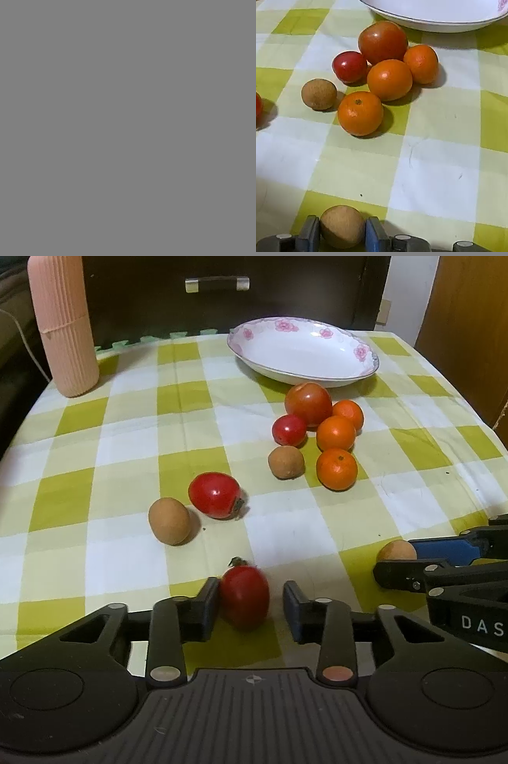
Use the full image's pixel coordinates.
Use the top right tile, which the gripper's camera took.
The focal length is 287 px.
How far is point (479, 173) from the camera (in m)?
0.179
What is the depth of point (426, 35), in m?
0.263
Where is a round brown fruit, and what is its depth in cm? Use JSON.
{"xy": [341, 226], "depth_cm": 13.8}
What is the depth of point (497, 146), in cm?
18.7
